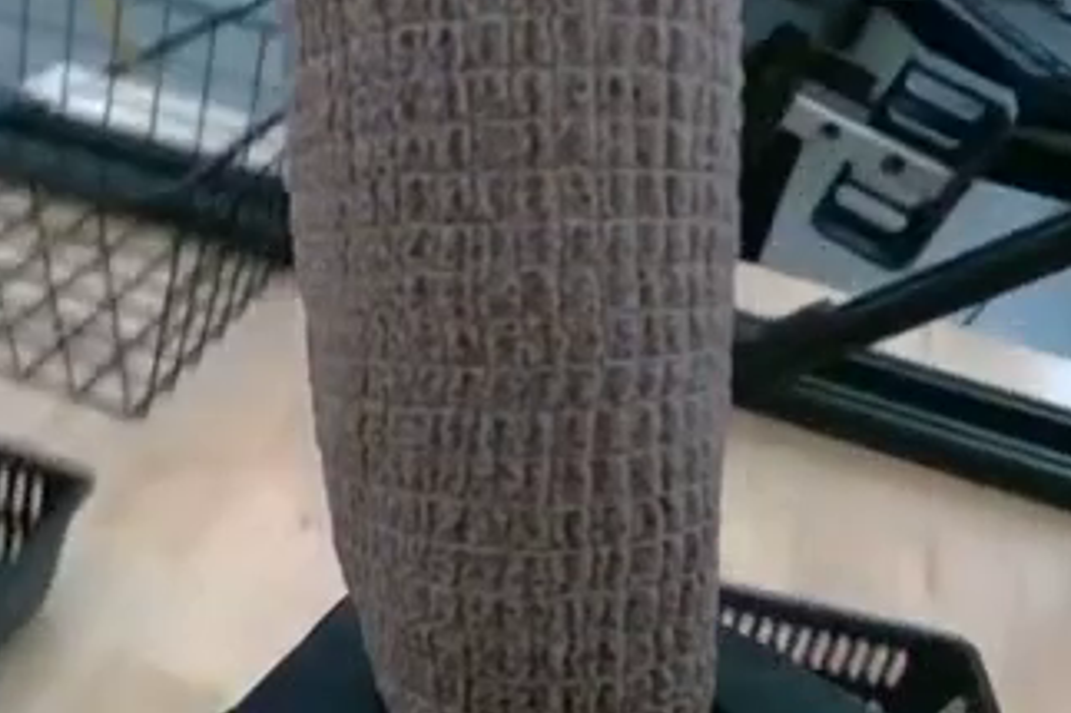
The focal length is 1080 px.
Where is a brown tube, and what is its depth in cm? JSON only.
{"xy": [502, 320], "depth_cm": 6.7}
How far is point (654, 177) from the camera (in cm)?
6.6
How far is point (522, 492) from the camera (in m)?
0.069
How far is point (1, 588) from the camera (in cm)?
33.1
